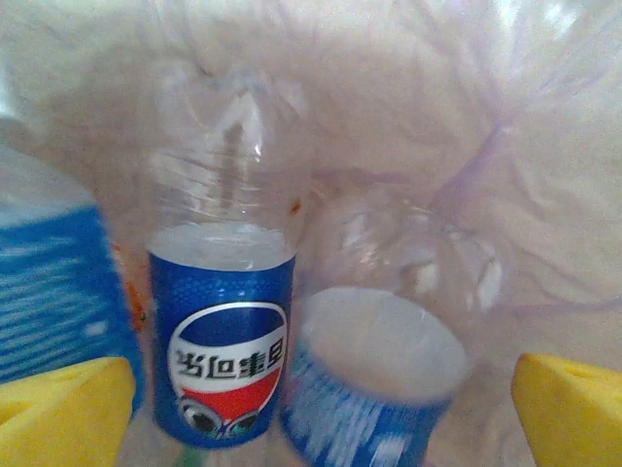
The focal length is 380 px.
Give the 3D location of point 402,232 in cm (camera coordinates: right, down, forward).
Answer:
(8.0, -0.2, 35.2)

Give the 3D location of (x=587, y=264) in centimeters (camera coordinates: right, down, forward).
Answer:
(27.9, 3.1, 38.7)

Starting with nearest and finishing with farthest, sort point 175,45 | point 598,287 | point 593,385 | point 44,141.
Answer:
point 593,385 → point 44,141 → point 175,45 → point 598,287

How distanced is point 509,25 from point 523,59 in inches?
1.79

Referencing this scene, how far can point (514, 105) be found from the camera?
40.4 cm

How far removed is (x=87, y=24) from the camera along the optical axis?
0.31m

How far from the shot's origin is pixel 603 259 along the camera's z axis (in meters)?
0.39

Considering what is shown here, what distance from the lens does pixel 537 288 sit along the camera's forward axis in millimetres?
369

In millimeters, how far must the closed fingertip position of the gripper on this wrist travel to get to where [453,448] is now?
295

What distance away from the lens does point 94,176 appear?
0.984 feet

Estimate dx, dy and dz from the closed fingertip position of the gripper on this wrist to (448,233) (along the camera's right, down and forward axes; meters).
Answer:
(0.124, -0.036, 0.268)

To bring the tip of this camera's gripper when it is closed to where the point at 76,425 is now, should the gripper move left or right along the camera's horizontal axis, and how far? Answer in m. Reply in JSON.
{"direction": "left", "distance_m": 0.048}

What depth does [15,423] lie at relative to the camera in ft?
0.20

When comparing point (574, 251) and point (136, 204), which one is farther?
point (574, 251)

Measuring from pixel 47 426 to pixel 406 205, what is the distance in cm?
32.9

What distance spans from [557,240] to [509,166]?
89mm

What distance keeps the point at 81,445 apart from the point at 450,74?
0.42m

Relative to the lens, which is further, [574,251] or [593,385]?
[574,251]

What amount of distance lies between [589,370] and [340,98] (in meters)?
0.32

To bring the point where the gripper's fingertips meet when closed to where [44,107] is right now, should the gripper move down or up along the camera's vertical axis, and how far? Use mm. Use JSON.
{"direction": "up", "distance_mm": 135}

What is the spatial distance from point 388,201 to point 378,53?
150mm

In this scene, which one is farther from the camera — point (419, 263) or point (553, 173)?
point (553, 173)

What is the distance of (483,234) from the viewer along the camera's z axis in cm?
36.7

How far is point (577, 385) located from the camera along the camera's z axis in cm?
7.2

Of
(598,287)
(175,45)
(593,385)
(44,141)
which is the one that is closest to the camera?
(593,385)

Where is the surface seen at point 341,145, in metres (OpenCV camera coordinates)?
(0.024, -0.082, 0.352)

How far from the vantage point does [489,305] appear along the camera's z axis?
13.95 inches
